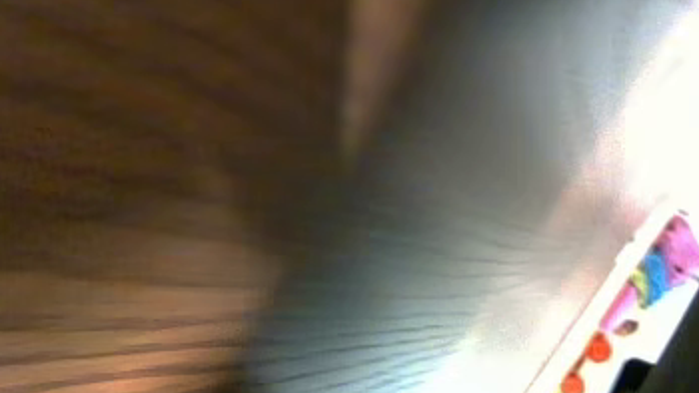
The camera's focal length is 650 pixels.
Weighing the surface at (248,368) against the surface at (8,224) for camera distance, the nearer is the surface at (8,224).
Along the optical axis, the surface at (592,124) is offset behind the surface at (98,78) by 19.9 cm.
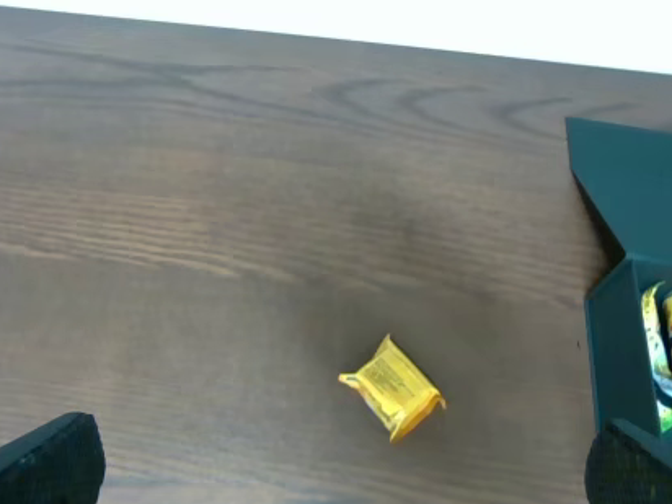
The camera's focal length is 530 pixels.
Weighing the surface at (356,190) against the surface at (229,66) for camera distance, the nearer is the surface at (356,190).
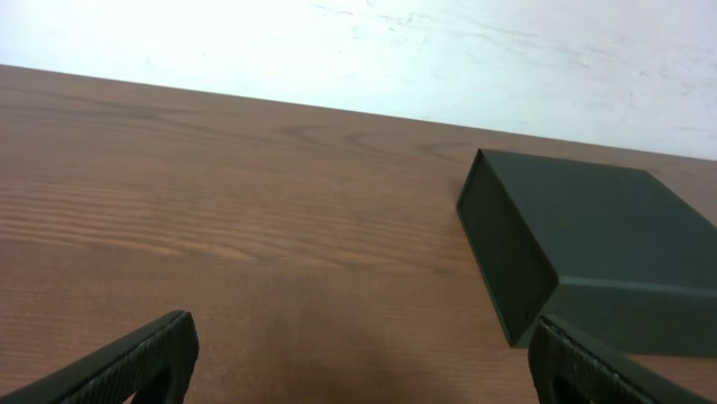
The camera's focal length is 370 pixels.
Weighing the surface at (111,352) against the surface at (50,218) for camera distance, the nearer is the surface at (111,352).
